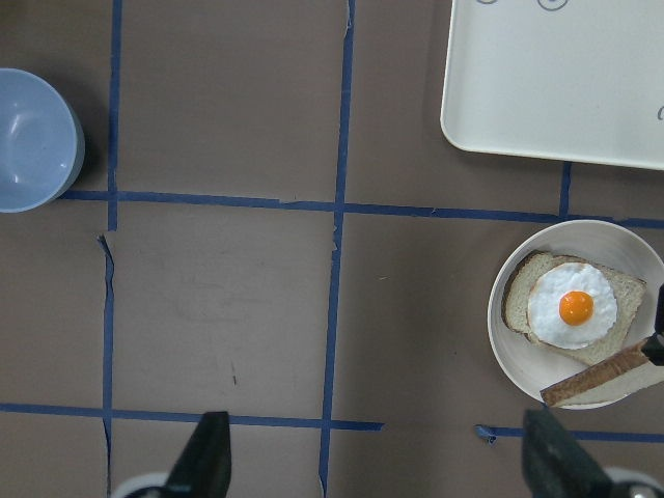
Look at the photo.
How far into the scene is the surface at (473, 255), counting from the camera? 51.9 cm
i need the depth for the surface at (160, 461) 53.2 cm
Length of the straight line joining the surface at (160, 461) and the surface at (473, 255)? 41.3 cm
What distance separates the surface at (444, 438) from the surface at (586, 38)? 45.6 cm
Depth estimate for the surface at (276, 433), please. 53.1 cm
